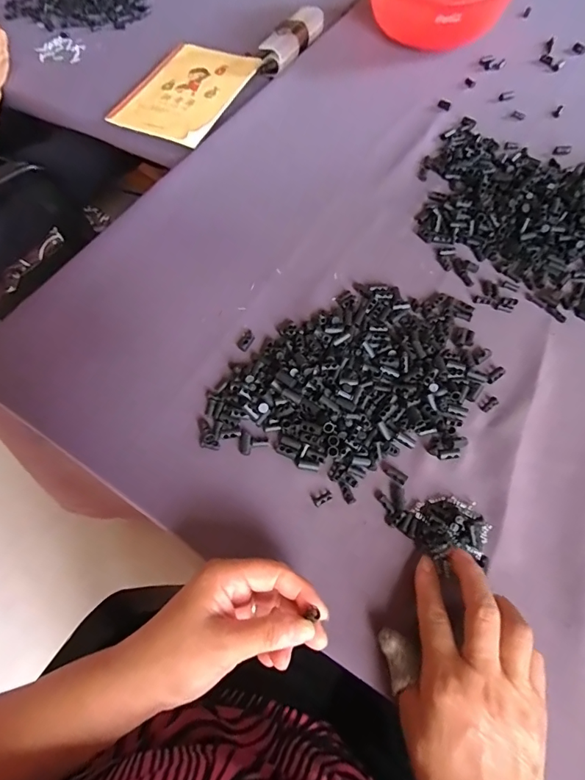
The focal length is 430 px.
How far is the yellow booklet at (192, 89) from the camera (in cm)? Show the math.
Edges: (105, 119), (260, 59)
Physical size ~ 24.4 cm
Size in pixels = sqrt((260 - 105)**2 + (119 - 59)**2) = 166 px
Distance = focal length * physical size / size in pixels = 430 * 24.4 / 166 = 63.2 cm
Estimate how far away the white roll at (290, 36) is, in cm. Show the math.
Edges: (258, 71), (321, 10)
Physical size ~ 13.2 cm
Size in pixels = sqrt((321 - 258)**2 + (71 - 10)**2) = 88 px
Distance = focal length * physical size / size in pixels = 430 * 13.2 / 88 = 64.5 cm
